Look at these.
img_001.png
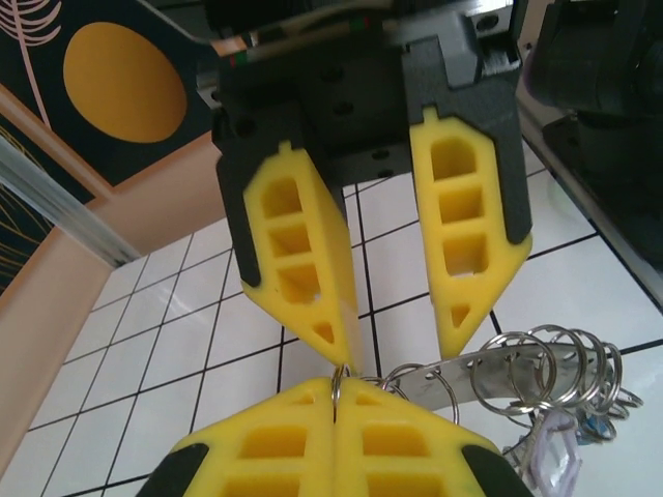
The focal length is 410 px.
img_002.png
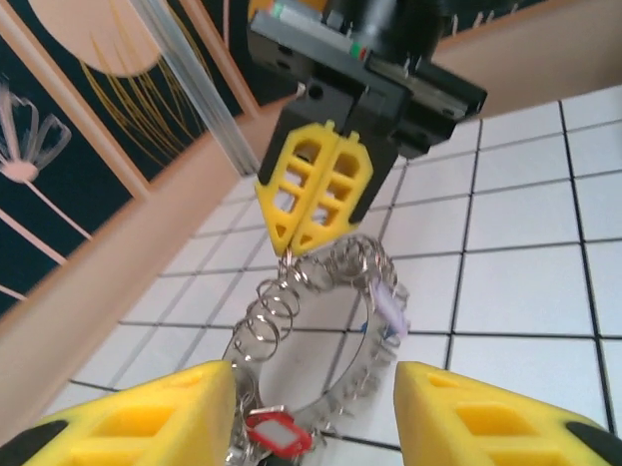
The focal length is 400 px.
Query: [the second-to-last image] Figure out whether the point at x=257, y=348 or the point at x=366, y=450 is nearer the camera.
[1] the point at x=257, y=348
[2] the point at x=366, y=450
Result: 2
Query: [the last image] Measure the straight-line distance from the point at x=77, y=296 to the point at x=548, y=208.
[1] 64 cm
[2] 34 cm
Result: 1
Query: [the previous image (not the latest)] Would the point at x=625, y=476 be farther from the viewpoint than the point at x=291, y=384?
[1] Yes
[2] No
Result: 2
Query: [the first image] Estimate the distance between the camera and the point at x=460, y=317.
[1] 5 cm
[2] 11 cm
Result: 2
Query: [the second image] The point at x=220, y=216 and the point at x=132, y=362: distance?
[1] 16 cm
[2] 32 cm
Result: 2
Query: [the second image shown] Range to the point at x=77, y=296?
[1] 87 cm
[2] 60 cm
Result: 2
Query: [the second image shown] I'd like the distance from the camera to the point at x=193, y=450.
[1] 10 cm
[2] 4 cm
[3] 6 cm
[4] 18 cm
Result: 3
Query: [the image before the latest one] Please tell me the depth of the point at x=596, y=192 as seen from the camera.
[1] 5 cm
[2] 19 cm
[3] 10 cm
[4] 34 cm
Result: 4
